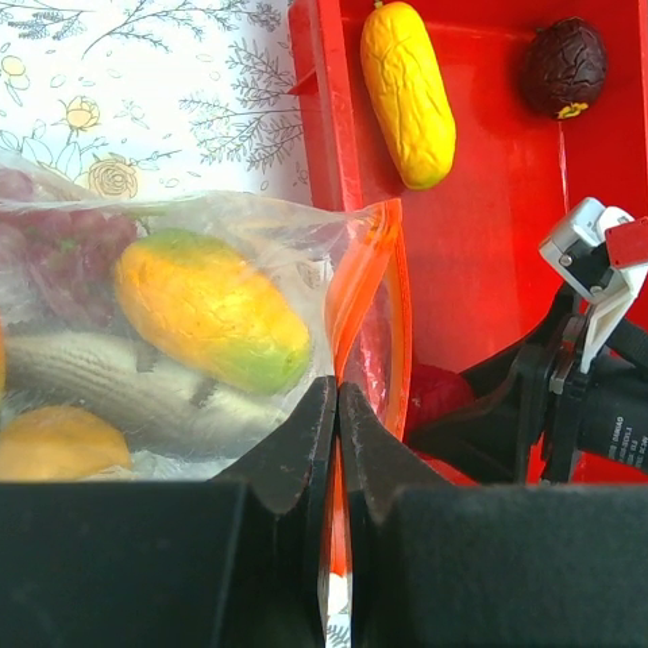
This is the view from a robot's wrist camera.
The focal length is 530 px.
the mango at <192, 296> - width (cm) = 5.9
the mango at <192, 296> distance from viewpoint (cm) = 24.5
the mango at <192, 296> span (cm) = 10.5
